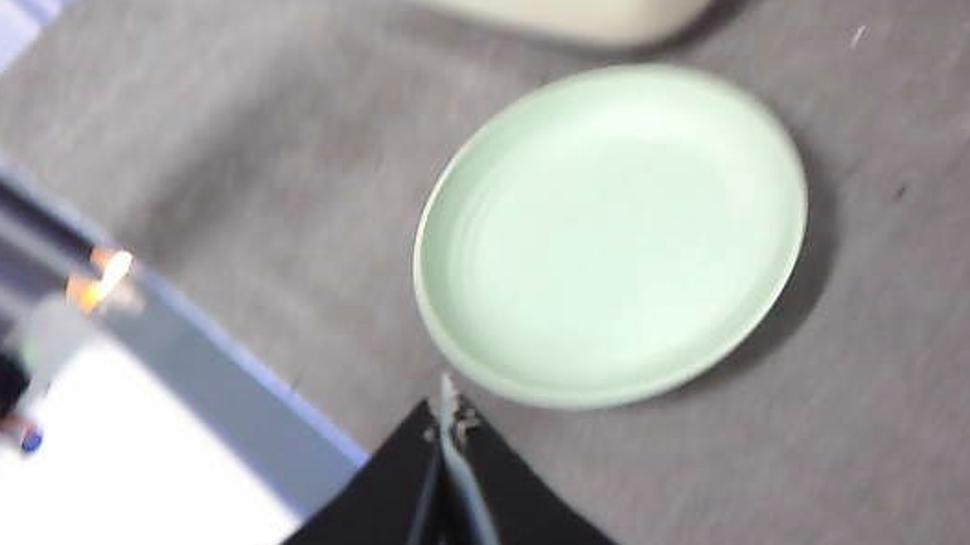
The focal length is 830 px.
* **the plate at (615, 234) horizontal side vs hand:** Right
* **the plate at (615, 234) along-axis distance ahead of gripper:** 29.3 cm
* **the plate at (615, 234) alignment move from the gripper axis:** Right: 9.0 cm, then down: 7.2 cm
